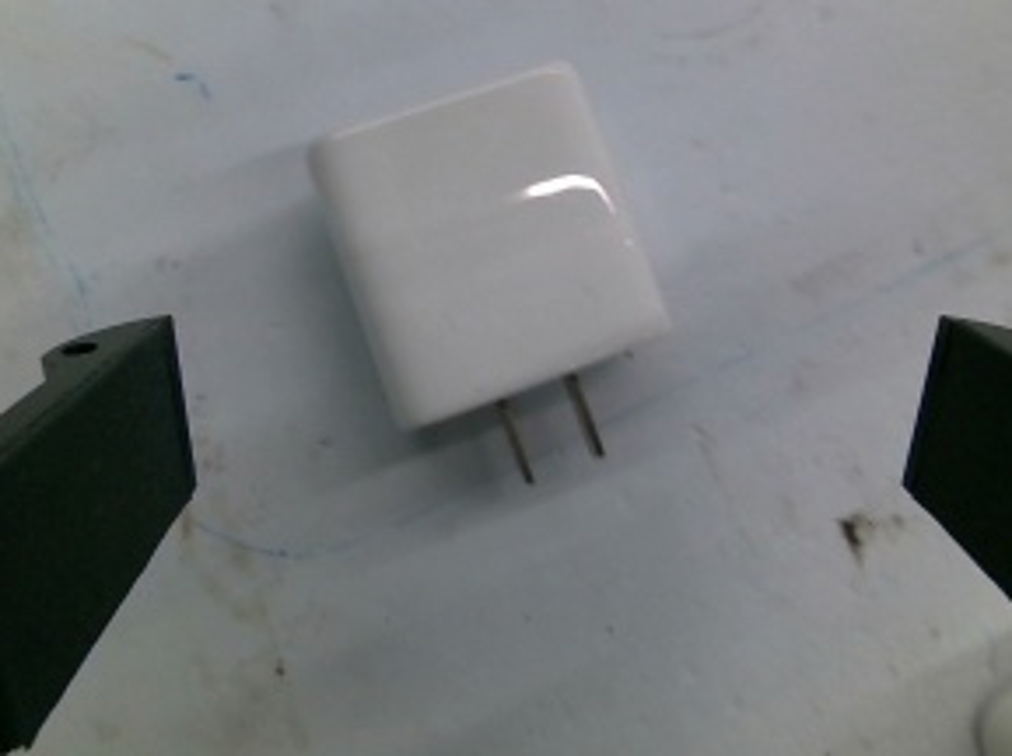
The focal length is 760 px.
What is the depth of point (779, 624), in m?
0.14
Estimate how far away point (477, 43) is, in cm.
14.9
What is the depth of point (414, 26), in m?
0.15
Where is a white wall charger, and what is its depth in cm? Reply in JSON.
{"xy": [491, 267], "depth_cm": 12.0}
